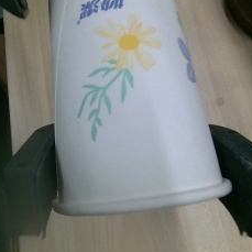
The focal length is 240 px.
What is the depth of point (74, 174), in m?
0.06
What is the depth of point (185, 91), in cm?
6.3
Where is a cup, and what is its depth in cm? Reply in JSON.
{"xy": [132, 103], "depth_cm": 5.8}
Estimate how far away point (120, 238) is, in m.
0.15
